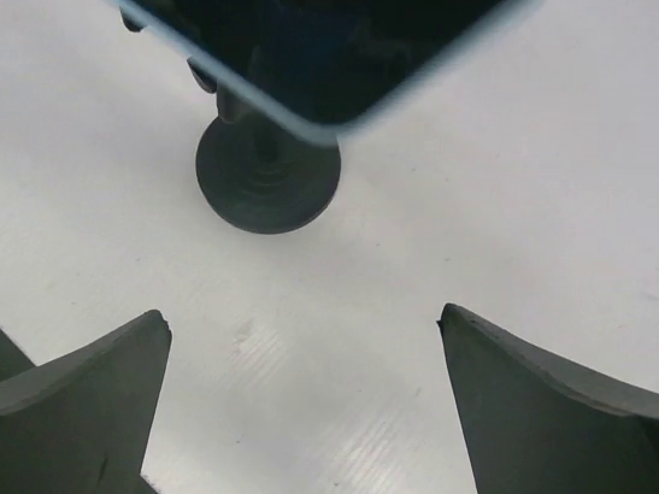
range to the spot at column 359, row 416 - 324 mm
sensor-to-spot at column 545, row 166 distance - 393 mm
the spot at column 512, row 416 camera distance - 99 mm
